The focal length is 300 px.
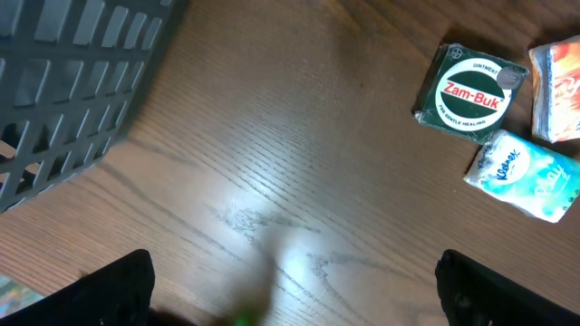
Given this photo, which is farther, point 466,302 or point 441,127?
point 441,127

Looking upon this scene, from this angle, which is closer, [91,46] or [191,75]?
[91,46]

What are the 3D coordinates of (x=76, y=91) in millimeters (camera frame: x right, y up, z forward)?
(-131, 44, 178)

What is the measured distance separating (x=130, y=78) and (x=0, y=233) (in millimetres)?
310

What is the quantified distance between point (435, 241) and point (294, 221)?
141mm

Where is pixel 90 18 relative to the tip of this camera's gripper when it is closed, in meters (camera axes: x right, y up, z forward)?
(-0.106, 0.111, 0.059)

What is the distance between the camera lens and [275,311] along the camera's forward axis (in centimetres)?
33.7

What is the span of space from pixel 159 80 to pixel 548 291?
43.3cm

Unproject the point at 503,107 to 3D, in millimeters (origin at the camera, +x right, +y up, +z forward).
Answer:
(164, 44, 226)

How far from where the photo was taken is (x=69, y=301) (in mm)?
65

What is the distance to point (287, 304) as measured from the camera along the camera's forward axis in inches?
13.06

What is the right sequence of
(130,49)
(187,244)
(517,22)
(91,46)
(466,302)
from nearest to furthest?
(466,302), (91,46), (130,49), (517,22), (187,244)

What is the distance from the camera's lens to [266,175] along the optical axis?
29.5cm

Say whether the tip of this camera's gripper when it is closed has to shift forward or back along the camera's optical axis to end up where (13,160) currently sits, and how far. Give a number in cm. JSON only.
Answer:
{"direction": "forward", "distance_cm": 6.7}

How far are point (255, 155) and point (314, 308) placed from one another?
0.18 m

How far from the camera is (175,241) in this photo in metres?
0.33

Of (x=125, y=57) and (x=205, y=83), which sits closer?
(x=125, y=57)

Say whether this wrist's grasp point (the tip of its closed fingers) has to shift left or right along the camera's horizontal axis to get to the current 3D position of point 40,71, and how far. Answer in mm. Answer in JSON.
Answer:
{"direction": "left", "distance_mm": 124}

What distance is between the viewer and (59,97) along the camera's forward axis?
0.17 m

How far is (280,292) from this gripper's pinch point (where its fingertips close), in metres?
0.26

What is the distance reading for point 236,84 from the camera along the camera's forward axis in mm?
276

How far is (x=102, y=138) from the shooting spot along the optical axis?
0.807 ft

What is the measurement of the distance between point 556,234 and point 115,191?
44.7 cm

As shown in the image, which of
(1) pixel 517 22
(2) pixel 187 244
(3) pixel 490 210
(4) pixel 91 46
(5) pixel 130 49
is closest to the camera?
(4) pixel 91 46

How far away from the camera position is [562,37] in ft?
0.76

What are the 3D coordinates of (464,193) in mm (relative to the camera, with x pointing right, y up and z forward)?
(161, -28, 273)

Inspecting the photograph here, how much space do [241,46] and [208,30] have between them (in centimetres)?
3.3
